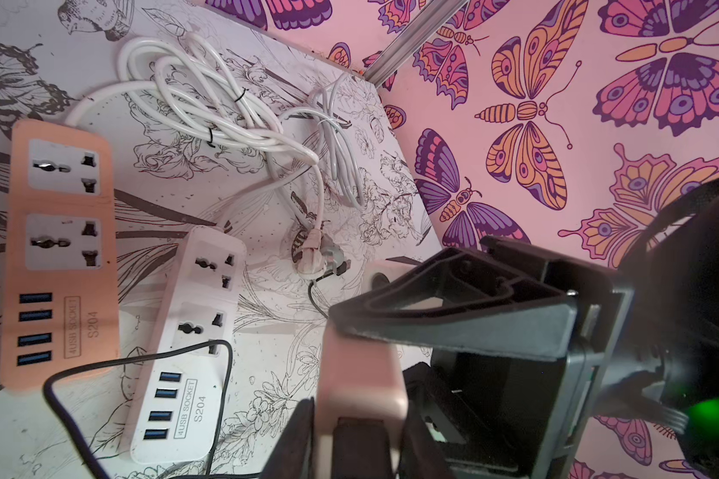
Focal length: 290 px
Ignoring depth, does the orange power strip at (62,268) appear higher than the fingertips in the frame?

Yes.

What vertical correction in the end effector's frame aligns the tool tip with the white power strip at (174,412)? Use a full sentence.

In the gripper frame, the vertical correction needed to align with the white power strip at (174,412) is 86 millimeters down.

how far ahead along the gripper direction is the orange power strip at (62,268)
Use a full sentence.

The fingertips would draw level with the orange power strip at (62,268) after a forward move of 91 millimeters.

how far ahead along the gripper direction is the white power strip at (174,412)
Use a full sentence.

The fingertips would draw level with the white power strip at (174,412) after a forward move of 64 millimeters.

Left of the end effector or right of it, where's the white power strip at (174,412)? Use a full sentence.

From the hand's current position, the white power strip at (174,412) is to the left.

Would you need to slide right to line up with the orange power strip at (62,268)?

No.

